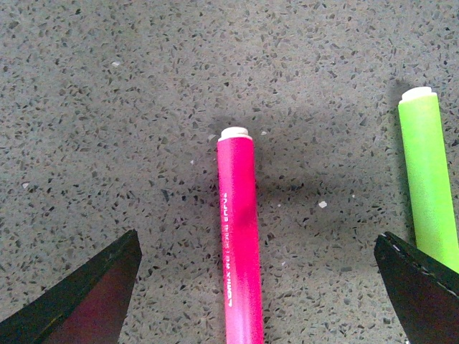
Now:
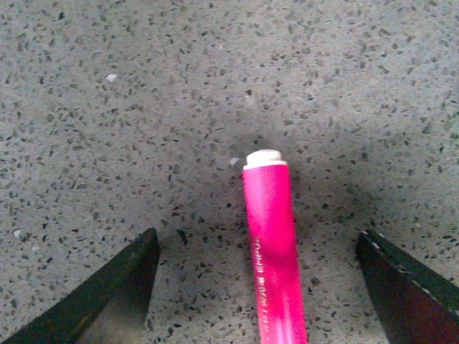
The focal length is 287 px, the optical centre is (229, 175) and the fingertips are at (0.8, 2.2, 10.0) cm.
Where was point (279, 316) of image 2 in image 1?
[239, 262]
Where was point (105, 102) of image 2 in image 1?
[109, 83]
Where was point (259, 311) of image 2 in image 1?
[223, 257]
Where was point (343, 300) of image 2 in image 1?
[292, 252]
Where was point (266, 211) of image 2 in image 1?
[233, 175]
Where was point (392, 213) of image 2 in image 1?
[334, 186]
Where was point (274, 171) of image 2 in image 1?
[241, 142]
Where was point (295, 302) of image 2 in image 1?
[253, 251]
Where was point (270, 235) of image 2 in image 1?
[235, 194]
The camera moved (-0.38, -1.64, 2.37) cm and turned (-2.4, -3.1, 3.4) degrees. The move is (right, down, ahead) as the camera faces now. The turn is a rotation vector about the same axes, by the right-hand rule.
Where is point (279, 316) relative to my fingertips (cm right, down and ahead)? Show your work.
Same point in image 1: (239, 262)
Lens distortion: small
Without the rotation = (239, 262) rotated by (2.4, 3.1, -3.4) degrees = (259, 248)
Shift in y = 248 − 316 = -68 px
Pixels from centre = 248 − 175 = 73 px
Depth = (focal length × move down − pixels from centre × move ahead) / shift = (287 × (-1.64) − 73 × 2.37) / (-68) = (-470.68 − 173.01) / (-68) = -643.69 / (-68) = 9.5 cm
Right of the camera = (x − centre x) × depth / focal length = (279 − 229) × 9.5 / 287 = 1.7 cm
Down from the camera = (y − centre y) × depth / focal length = (316 − 175) × 9.5 / 287 = 4.7 cm
From the fingertips = (right, down, depth) − fingertips = (1.7, 4.7, 9.5) − (0.8, 2.2, 10.0) = (0.9, 2.5, -0.5) cm
Between the fingers? no
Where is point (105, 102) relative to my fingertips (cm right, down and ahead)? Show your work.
Same point in image 1: (109, 83)
Lens distortion: small
Without the rotation = (109, 83) rotated by (2.4, 3.1, -3.4) degrees = (120, 79)
Shift in y = 79 − 102 = -23 px
Pixels from centre = 79 − 175 = -96 px
Depth = (focal length × move down − pixels from centre × move ahead) / shift = (287 × (-1.64) − (-96) × 2.37) / (-23) = (-470.68 − (-227.52)) / (-23) = -243.16 / (-23) = 10.6 cm
Right of the camera = (x − centre x) × depth / focal length = (105 − 229) × 10.6 / 287 = -4.6 cm
Down from the camera = (y − centre y) × depth / focal length = (102 − 175) × 10.6 / 287 = -2.7 cm
From the fingertips = (right, down, depth) − fingertips = (-4.6, -2.7, 10.6) − (0.8, 2.2, 10.0) = (-5.4, -4.9, 0.6) cm
Between the fingers? no
